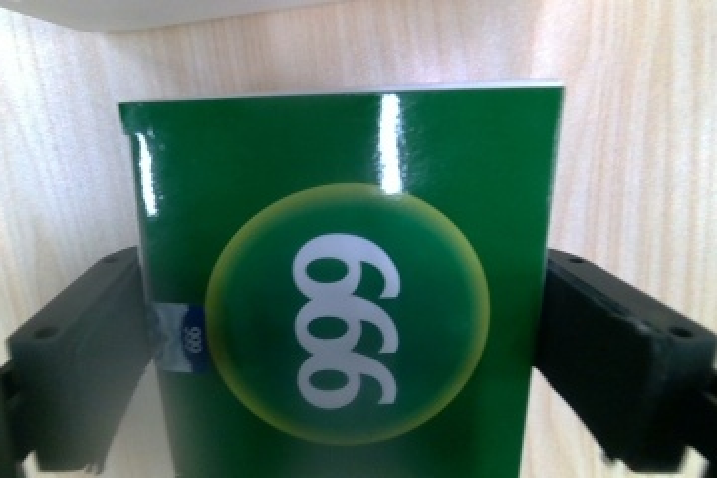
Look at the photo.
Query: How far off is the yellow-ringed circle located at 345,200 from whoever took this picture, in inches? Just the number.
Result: 2.9
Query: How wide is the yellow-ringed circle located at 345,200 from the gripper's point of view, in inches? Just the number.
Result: 2.1
